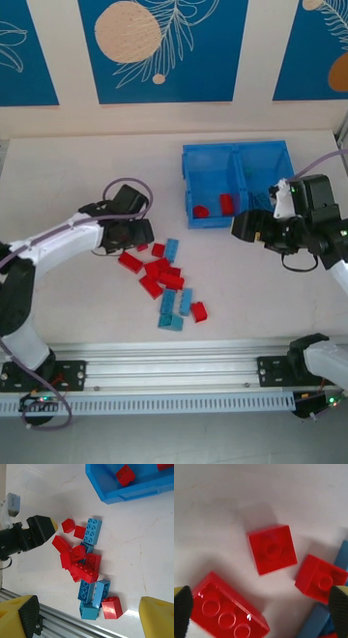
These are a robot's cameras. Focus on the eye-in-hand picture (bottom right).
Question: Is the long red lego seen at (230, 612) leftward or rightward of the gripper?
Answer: left

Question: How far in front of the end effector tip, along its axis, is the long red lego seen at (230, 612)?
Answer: 2.4 cm

